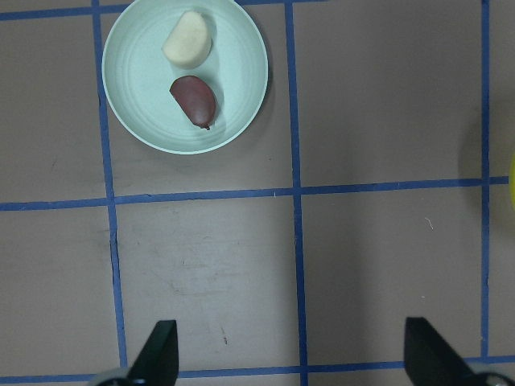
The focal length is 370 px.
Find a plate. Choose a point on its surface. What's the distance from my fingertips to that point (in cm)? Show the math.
Where the fingertips would meet: at (288, 327), depth ≈ 16.0 cm
Plate: at (138, 75), depth ≈ 46.8 cm
Forward = object depth - fingertip depth = 46.8 - 16.0 = 30.8 cm
Right of the fingertips ≈ -16.5 cm
Down from the fingertips ≈ -20.5 cm
Distance = sqrt(forward^2 + right^2 + down^2) = sqrt(30.8^2 + (-16.5)^2 + (-20.5)^2) = 40.5 cm
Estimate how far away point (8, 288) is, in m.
0.494
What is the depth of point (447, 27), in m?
0.462
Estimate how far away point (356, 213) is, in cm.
48.2
